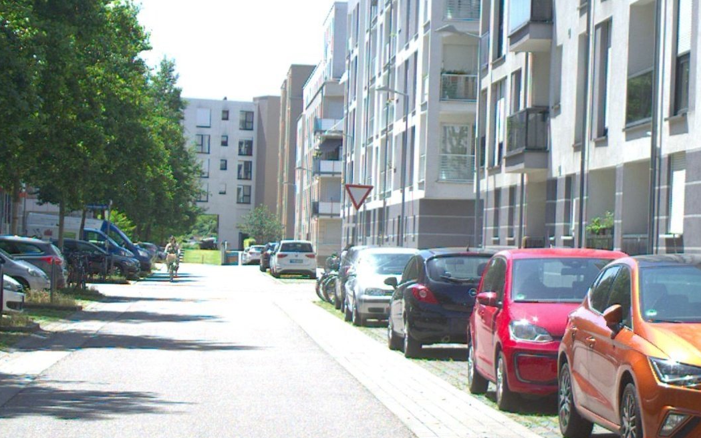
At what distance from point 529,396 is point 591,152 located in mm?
27804

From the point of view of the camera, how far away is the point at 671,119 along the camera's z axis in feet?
127

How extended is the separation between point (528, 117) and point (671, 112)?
65.5 feet

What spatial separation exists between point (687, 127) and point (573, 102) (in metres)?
12.9

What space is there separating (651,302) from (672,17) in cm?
2637

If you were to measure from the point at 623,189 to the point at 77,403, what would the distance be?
25610 millimetres

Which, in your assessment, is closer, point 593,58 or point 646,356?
point 646,356

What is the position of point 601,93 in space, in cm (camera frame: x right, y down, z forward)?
(515, -256, 4751)

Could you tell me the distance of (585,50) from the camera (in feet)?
162

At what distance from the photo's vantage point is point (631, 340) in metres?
16.1

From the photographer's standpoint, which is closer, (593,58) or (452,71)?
(593,58)

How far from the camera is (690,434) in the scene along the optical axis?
1483 centimetres

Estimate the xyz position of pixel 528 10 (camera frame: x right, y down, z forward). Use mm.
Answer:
(4571, -5321, 59176)

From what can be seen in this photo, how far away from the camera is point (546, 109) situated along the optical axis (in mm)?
50918

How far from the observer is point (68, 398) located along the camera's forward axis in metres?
22.1

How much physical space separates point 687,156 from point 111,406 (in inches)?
727

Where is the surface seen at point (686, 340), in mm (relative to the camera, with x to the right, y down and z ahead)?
(2207, 794, 15163)

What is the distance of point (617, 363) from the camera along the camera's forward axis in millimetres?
16449

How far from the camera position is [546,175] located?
5456cm

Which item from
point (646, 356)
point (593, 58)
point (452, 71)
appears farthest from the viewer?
point (452, 71)

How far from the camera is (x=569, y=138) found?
2002 inches

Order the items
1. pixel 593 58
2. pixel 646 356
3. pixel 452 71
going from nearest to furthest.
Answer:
pixel 646 356 → pixel 593 58 → pixel 452 71
